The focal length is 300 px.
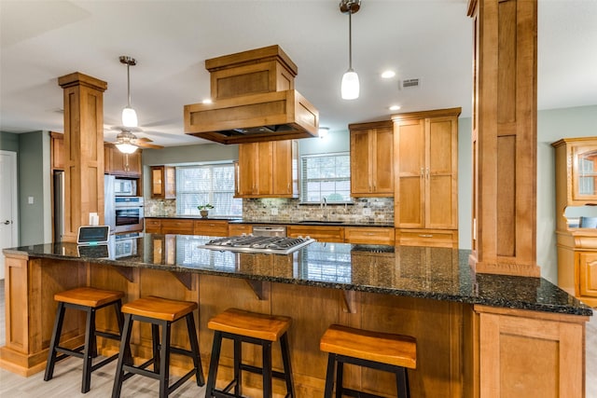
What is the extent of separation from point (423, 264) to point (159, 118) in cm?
396

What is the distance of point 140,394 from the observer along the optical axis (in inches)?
77.7

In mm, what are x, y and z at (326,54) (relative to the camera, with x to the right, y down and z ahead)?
(222, -1127, 2361)

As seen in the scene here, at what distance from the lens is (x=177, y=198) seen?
6535 millimetres

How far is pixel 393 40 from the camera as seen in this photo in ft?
7.07

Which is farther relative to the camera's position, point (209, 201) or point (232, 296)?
point (209, 201)

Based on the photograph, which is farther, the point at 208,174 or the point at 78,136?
the point at 208,174

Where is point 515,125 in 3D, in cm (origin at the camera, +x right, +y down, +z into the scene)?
(99, -34, 139)

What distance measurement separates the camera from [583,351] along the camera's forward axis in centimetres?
107

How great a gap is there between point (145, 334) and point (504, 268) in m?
2.42

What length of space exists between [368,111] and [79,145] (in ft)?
10.4

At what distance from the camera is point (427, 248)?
2.20 meters

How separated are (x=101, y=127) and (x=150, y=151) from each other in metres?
3.83

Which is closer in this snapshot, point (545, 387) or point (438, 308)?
point (545, 387)

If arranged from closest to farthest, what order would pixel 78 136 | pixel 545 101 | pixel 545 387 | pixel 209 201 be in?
pixel 545 387 → pixel 78 136 → pixel 545 101 → pixel 209 201

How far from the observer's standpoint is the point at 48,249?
7.49 feet

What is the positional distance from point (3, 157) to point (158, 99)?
361 centimetres

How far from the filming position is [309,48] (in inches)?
89.4

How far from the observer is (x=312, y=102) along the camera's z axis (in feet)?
11.6

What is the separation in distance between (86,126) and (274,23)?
1941mm

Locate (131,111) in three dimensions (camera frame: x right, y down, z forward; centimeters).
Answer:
(-136, -71, 246)

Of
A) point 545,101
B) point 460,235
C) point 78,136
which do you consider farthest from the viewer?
point 460,235

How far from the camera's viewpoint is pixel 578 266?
3.46 meters
